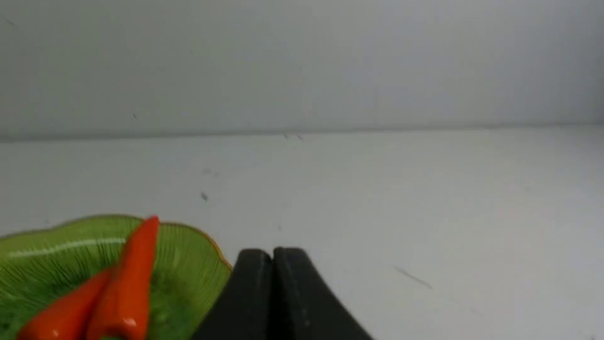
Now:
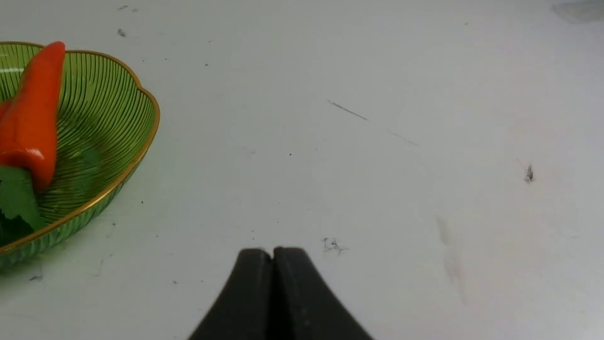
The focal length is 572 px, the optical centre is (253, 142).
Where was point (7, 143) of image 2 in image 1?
[109, 315]
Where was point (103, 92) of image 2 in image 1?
[188, 259]
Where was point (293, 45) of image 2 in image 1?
[360, 210]
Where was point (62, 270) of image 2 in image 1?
out of view
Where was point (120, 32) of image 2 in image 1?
[202, 195]
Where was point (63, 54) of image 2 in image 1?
[157, 227]
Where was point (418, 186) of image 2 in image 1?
out of view
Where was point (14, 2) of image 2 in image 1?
[111, 165]
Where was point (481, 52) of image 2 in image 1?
[544, 220]
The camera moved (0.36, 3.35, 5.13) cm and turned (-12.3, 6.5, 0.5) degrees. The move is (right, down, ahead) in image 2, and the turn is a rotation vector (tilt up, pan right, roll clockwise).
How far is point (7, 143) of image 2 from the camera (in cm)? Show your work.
Same point in image 1: (109, 315)
Lens distortion: small
Corrected for the turn = (109, 315) rotated by (12.3, -6.5, -0.5) degrees = (46, 192)
Parallax in y = 192 - 143 = 49 px
Pixels from centre = 192 - 142 = 50 px
Depth = (focal length · move down - pixels from centre · move ahead) / parallax = (572 · 3.35 - 50 · 5.13) / 49 = (1916.2 - 256.5) / 49 = 1659.7 / 49 = 33.9 cm
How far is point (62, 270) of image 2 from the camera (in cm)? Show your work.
Same point in image 1: out of view, so can't triangulate
Depth by eye ≈ 31.7 cm
